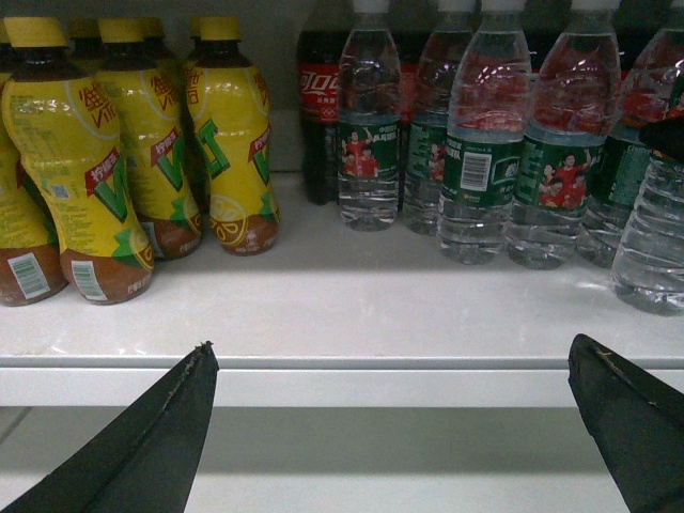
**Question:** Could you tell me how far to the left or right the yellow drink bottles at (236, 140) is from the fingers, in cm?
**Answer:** Left by 10.2 centimeters

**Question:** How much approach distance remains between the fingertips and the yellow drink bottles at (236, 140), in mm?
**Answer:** 288 millimeters

